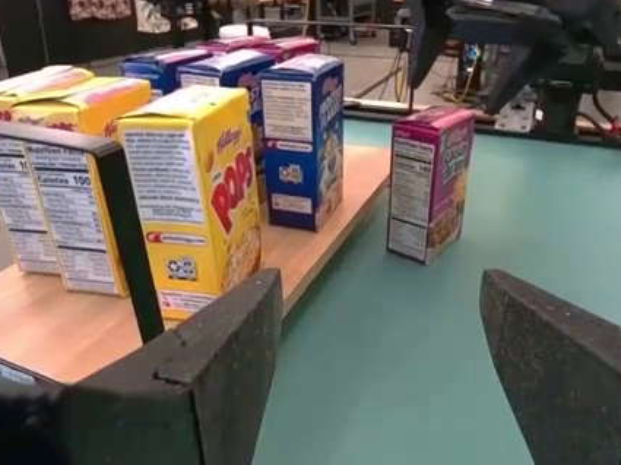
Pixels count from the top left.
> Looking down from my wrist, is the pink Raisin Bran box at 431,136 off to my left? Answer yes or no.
No
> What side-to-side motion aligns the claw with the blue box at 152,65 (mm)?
157 to the left
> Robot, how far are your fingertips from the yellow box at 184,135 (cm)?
15.1
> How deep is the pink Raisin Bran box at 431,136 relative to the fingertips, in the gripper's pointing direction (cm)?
26.4
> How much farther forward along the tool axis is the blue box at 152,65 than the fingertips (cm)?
28.6
